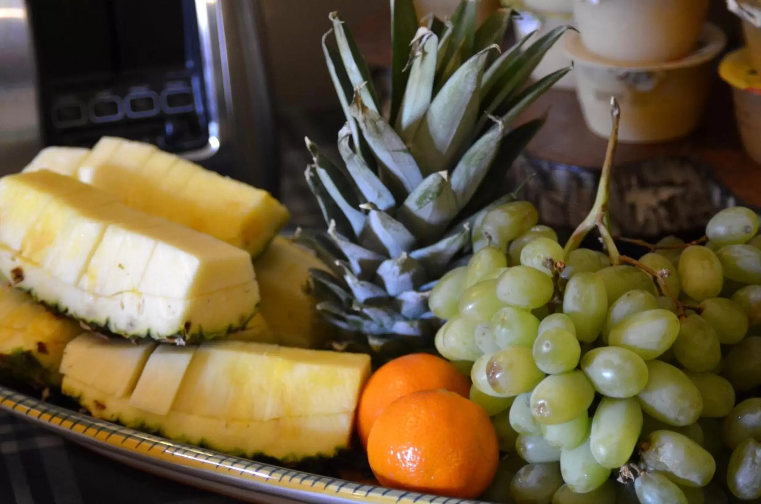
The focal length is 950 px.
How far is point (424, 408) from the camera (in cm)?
41.8
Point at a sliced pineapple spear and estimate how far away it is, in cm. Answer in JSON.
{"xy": [223, 393], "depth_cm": 46.3}
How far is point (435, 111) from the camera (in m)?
0.46
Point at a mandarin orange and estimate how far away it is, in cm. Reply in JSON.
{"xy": [434, 445], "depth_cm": 40.8}
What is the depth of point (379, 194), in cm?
47.7
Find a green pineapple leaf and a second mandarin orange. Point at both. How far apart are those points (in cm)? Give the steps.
Green pineapple leaf: pixel (450, 117), depth ≈ 45.6 cm
Second mandarin orange: pixel (406, 384), depth ≈ 44.5 cm
Difference across the image ≈ 12.9 cm
Depth difference = 45.6 - 44.5 = 1.1 cm
Distance = sqrt(difference across the image^2 + depth difference^2) = sqrt(12.9^2 + 1.1^2) = 12.9 cm
